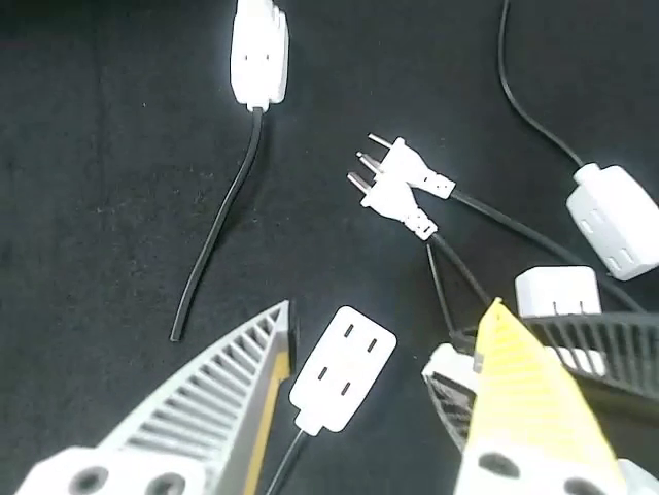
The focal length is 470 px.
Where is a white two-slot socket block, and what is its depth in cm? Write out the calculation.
Location: (346, 361)
Endpoints: (304, 430), (371, 321)
Apparent size = √((371 − 304)² + (430 − 321)²) = 128 px
Physical size ≈ 5.8 cm
Depth = focal length × physical size / apparent size = 470 × 5.8 / 128 = 21.3 cm
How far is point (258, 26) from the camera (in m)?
0.255
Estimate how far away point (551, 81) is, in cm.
26.4
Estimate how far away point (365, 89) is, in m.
0.267
